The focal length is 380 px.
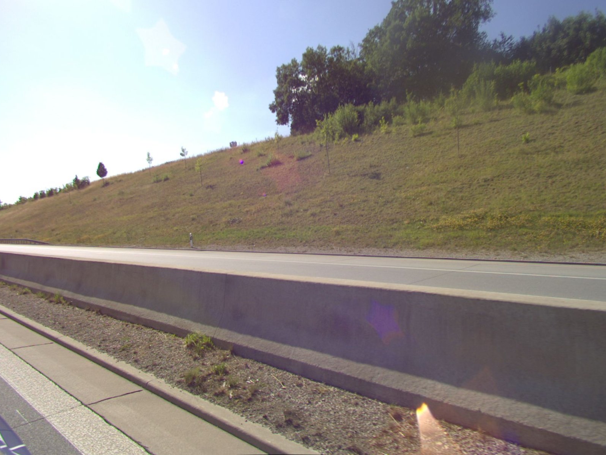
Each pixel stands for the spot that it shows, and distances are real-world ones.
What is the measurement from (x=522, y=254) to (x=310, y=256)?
8.98 metres

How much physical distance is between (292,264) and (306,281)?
4962 millimetres

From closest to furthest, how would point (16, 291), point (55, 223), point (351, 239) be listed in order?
point (16, 291)
point (351, 239)
point (55, 223)

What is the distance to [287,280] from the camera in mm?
9716

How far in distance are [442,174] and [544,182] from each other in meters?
6.48

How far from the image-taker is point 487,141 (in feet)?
93.8

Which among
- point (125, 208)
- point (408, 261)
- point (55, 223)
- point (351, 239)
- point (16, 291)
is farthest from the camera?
point (55, 223)

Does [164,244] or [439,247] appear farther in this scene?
[164,244]

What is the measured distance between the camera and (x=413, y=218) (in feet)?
69.6

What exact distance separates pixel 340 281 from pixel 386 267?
3.89 meters

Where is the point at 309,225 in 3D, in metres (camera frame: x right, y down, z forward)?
(0.42, -0.14, 25.36)

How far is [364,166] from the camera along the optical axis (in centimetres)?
3360

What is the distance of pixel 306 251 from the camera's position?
20.6 m

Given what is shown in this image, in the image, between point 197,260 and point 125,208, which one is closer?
point 197,260

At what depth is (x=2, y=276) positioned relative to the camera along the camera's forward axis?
415 inches

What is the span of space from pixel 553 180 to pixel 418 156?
1209cm

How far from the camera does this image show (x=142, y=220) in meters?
44.0

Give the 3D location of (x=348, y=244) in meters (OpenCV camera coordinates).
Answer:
(2.45, 0.91, 20.77)

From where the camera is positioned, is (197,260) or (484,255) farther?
(197,260)

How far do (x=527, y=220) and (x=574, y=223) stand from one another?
1740mm

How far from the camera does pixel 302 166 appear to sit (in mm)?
41623

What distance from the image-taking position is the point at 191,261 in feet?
54.8

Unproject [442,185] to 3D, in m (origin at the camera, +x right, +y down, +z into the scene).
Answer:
(8.21, -2.39, 22.69)
